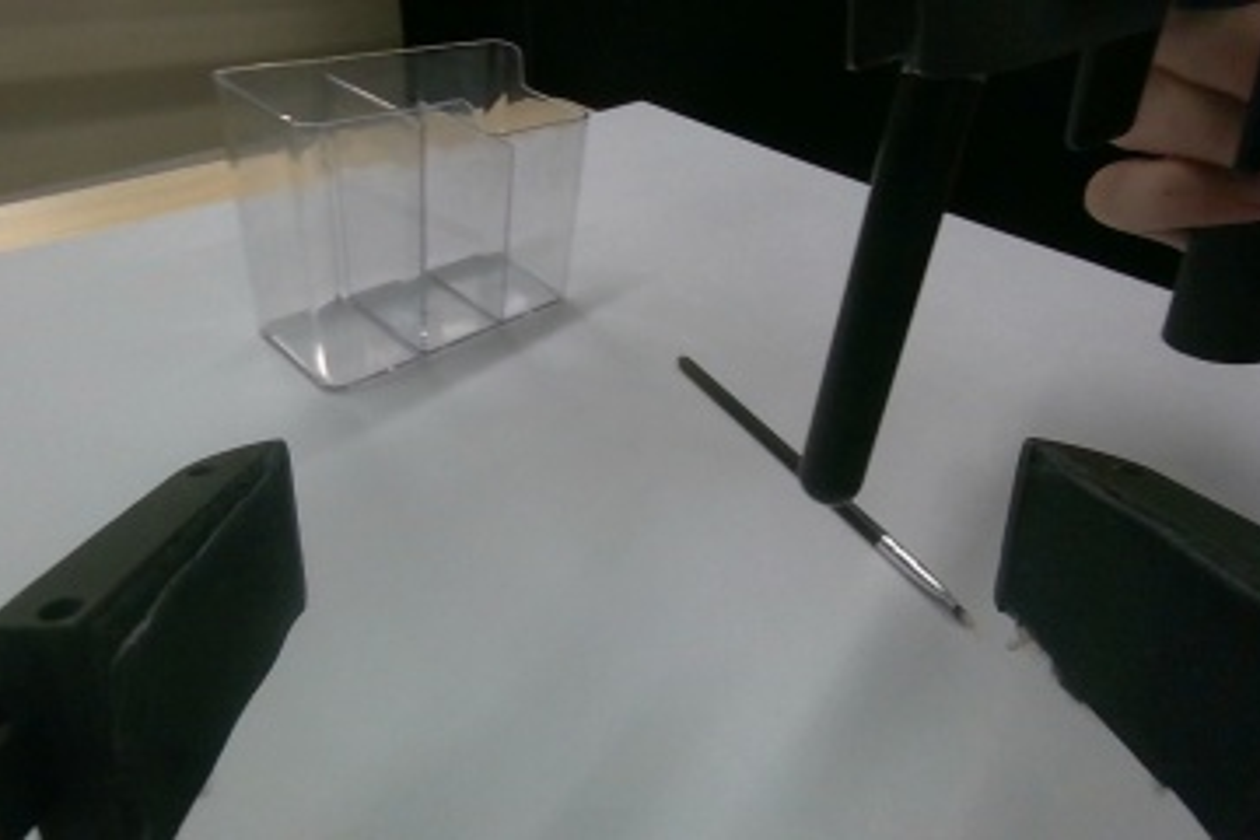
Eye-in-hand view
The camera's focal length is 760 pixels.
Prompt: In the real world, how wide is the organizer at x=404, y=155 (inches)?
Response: Roughly 5.2 in

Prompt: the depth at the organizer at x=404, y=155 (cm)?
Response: Roughly 24.7 cm

